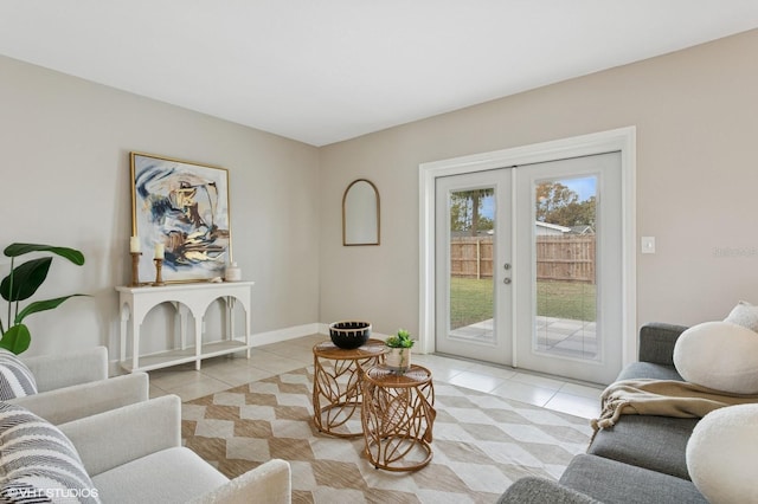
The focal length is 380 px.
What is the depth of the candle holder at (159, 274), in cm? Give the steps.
Opposite edges: (158, 259), (159, 285)
True size ≈ 23.6 cm
Apparent size = √((159 − 158)² + (285 − 259)²) = 26 px
Distance = focal length × true size ÷ apparent size = 380 × 23.6 ÷ 26 = 344.9 cm
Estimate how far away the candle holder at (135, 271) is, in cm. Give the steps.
Opposite edges: (135, 252), (135, 286)
True size ≈ 29.4 cm
Apparent size = 286 − 252 = 34 px
Distance = focal length × true size ÷ apparent size = 380 × 29.4 ÷ 34 = 328.6 cm
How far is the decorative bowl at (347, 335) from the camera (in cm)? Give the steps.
Opposite edges: (329, 333), (370, 333)
True size ≈ 25.1 cm
Apparent size = 370 − 329 = 41 px
Distance = focal length × true size ÷ apparent size = 380 × 25.1 ÷ 41 = 232.6 cm
